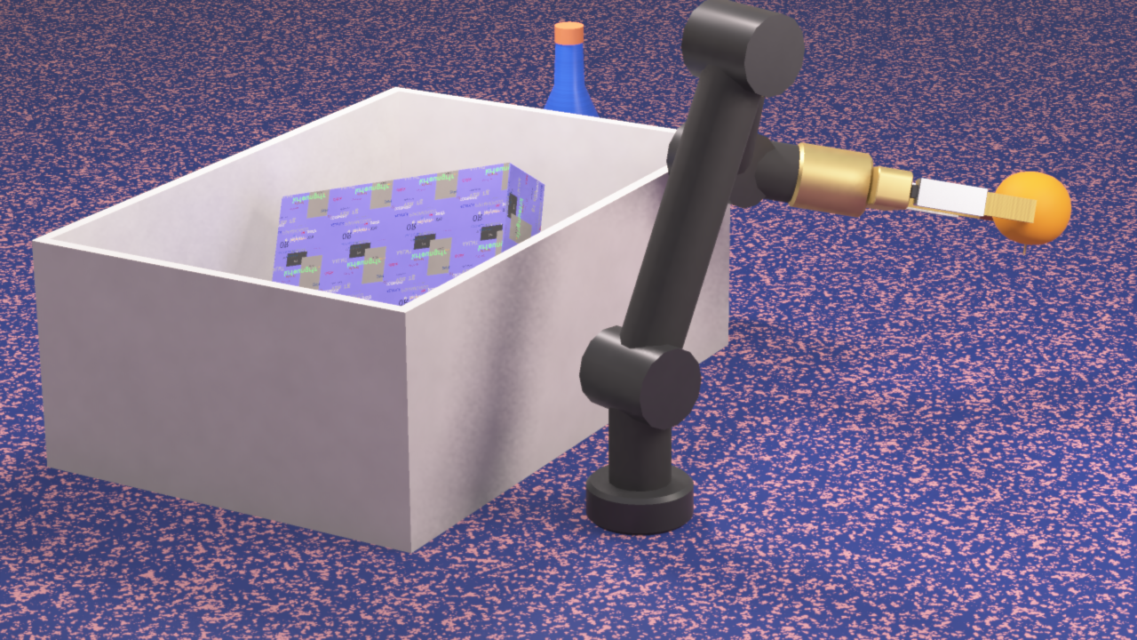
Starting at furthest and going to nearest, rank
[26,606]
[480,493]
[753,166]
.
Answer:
[753,166] > [480,493] > [26,606]

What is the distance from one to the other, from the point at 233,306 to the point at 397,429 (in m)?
0.187

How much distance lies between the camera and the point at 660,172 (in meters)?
2.892

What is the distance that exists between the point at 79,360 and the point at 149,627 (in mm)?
356

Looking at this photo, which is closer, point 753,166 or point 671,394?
point 671,394

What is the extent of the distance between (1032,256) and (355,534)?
41.08 inches

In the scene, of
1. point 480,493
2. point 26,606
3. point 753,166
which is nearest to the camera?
point 26,606

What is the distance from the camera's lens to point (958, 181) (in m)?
3.608

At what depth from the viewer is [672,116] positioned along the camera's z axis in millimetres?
3885

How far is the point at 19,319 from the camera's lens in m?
3.159

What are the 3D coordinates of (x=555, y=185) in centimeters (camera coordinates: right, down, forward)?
(-1.3, -14.0, 311.2)

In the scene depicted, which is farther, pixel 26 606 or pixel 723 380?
pixel 723 380

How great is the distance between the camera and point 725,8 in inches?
101.85

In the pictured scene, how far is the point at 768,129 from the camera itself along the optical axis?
3828 millimetres

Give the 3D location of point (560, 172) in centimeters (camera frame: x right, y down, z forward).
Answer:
(-0.8, -15.2, 310.4)

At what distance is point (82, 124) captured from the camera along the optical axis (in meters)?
3.868

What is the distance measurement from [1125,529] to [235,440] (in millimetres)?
785

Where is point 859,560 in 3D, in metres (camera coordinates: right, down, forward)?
(0.249, 0.206, 2.567)

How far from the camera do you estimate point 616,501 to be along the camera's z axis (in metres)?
2.610

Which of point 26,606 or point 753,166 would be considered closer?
point 26,606

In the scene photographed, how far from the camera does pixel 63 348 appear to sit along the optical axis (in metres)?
2.721

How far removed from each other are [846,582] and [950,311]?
704 millimetres

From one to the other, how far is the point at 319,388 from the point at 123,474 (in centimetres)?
25.2
